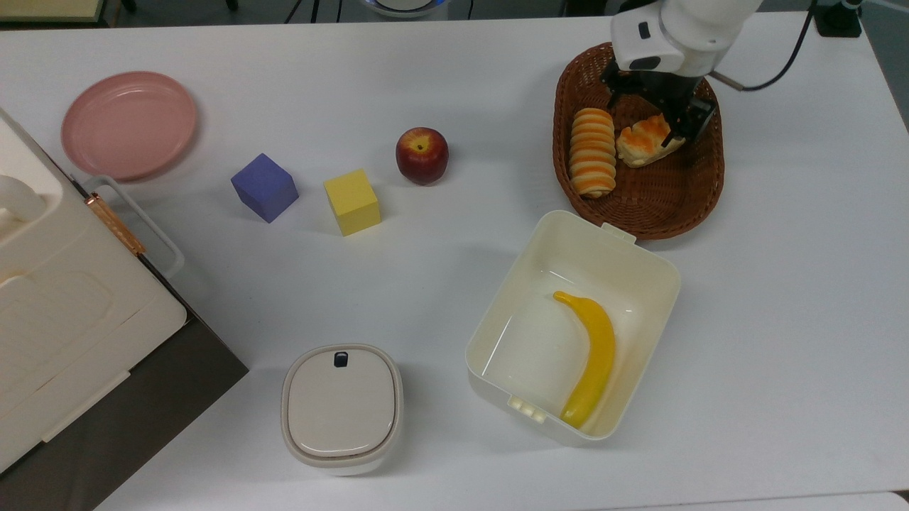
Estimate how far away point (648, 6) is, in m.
0.71
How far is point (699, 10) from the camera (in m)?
0.63
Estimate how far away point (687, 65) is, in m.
0.70
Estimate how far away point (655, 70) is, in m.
0.74
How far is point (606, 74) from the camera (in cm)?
84.3
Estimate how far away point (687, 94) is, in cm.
77.4
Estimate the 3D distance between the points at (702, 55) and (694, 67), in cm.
2.3
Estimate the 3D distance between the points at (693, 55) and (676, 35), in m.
0.03
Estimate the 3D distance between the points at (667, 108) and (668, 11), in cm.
15.6
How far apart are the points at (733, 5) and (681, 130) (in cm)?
23.8
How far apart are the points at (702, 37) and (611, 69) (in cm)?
17.6
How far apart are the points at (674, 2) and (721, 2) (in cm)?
5.8
